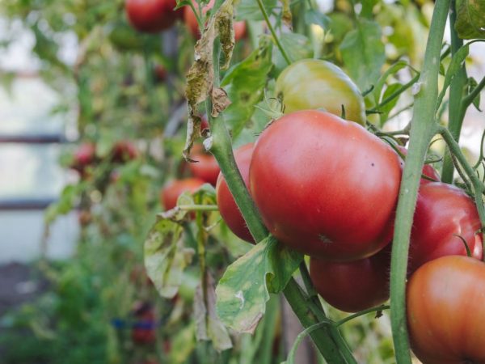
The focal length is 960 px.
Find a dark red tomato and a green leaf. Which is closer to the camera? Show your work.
Dark red tomato: at (326, 186), depth: about 54.9 cm
Green leaf: at (246, 86), depth: about 74.3 cm
Depths: 54.9 < 74.3
Closer: dark red tomato
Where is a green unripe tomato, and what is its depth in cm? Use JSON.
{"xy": [320, 90], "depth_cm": 62.0}
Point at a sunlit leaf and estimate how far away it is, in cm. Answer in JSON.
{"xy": [254, 283], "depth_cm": 57.8}
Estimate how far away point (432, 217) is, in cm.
56.9
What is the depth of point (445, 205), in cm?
56.9
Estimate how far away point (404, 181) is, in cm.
54.1
